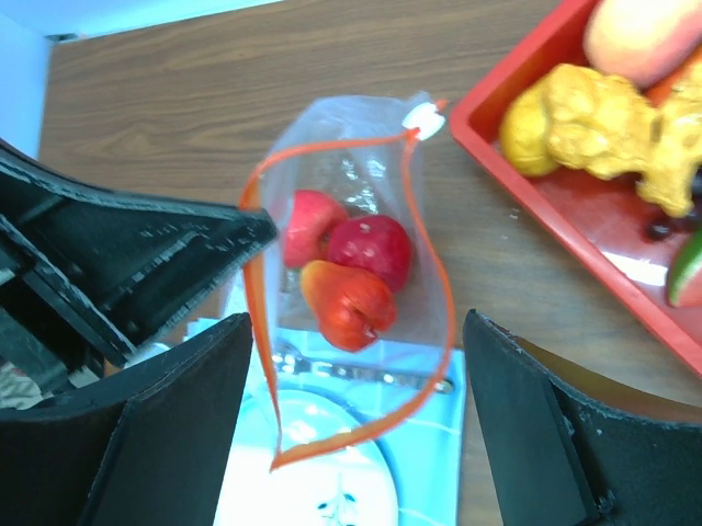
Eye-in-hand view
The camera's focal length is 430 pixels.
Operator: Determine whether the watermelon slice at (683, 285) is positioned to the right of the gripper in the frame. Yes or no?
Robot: yes
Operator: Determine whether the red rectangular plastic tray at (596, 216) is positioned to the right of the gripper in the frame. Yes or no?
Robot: yes
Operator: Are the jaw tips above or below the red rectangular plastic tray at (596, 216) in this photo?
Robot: below
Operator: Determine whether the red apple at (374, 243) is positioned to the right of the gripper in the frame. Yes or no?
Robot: yes
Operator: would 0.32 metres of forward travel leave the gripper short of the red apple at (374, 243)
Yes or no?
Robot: no
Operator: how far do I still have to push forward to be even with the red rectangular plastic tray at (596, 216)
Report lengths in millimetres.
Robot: 179
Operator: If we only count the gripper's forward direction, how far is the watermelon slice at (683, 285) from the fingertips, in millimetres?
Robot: 108
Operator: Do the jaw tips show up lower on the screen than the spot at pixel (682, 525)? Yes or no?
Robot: no
